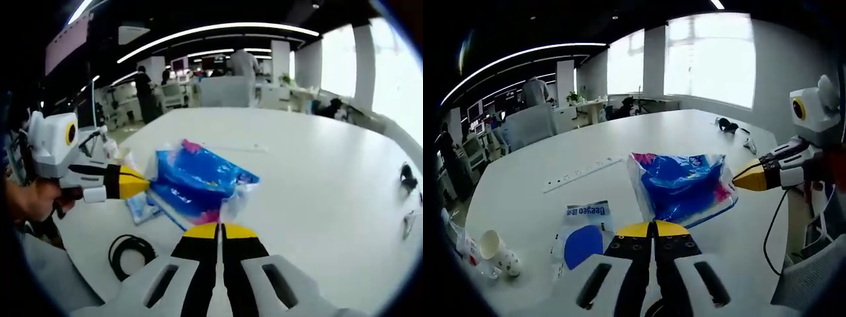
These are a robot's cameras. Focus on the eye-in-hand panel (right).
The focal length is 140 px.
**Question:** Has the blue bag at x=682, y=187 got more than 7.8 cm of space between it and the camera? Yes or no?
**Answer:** yes

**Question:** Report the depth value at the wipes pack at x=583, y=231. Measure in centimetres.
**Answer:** Somewhere near 22.4 cm.

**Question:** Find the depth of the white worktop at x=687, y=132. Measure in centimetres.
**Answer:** The camera is 79.4 cm from the white worktop at x=687, y=132.

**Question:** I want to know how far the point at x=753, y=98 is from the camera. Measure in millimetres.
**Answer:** It's 1422 mm away.

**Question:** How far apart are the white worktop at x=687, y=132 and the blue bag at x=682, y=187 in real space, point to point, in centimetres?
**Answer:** 70.9 cm or so.

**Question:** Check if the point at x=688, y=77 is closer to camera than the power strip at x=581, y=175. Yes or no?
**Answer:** no

